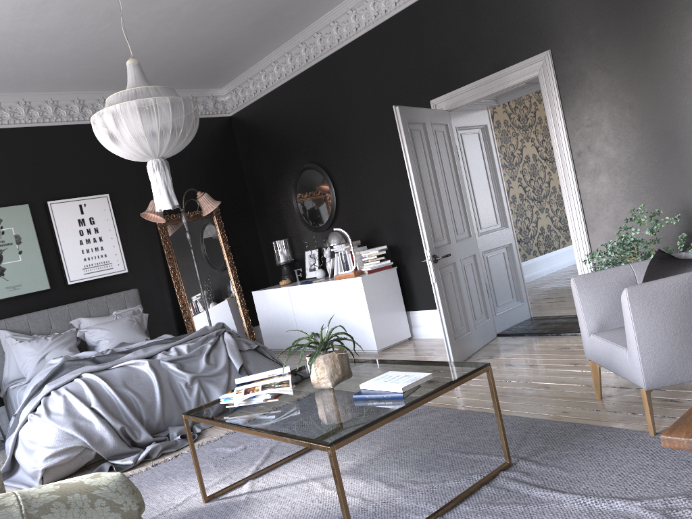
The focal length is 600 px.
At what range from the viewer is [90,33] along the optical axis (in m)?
6.01

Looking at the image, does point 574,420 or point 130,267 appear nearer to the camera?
point 574,420

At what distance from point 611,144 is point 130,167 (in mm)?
6011

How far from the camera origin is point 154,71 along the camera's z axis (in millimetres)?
7531

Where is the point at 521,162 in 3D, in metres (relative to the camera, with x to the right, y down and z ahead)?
(2.87, -1.78, 9.79)

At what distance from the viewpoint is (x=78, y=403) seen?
4.83m

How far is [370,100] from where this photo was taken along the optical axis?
6853 millimetres

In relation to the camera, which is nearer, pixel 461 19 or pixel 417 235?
pixel 461 19

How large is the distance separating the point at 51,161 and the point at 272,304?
10.8ft

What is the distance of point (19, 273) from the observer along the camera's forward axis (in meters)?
7.08

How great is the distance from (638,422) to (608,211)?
2260mm

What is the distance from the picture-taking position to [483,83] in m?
5.66

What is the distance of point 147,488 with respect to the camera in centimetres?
402

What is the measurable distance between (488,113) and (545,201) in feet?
13.3

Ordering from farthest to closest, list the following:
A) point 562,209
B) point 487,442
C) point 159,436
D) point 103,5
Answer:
point 562,209, point 103,5, point 159,436, point 487,442

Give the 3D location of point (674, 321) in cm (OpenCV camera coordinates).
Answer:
(165, 25, 302)

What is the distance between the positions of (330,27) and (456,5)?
1.80m

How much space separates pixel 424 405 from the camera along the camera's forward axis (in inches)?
177

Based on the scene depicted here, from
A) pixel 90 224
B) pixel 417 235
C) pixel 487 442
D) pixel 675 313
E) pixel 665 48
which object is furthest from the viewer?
pixel 90 224

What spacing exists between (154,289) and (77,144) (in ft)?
6.89

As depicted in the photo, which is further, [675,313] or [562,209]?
[562,209]

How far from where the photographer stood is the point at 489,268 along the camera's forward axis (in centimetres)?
634

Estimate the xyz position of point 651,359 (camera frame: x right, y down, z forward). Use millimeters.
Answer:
(1546, 444, 3036)
